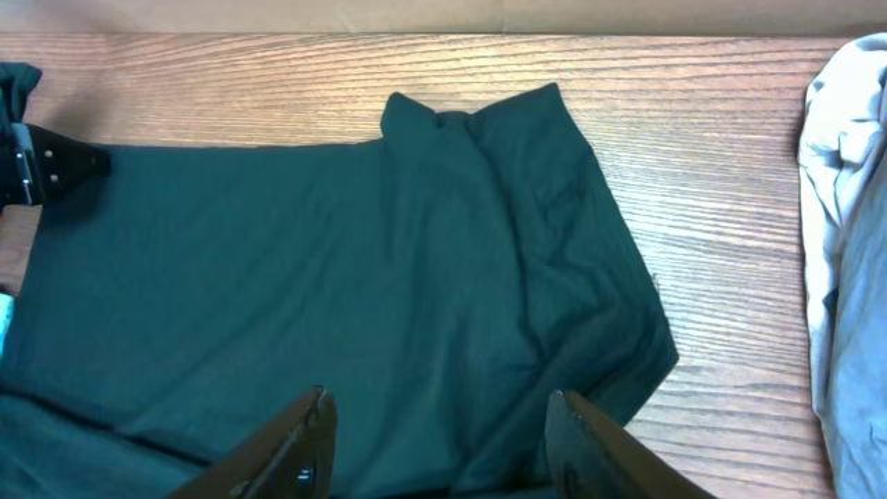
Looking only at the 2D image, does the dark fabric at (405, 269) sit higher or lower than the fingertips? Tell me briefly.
The dark fabric at (405, 269) is higher in the 2D image.
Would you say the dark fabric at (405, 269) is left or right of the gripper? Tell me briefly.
Easy: left.
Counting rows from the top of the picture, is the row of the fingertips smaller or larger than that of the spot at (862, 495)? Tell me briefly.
The row number is smaller for the fingertips.
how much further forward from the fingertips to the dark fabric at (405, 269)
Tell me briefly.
Close to 0.250 meters.
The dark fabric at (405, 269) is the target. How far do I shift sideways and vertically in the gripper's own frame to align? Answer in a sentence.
It's 0.029 meters to the left and 0.095 meters down.
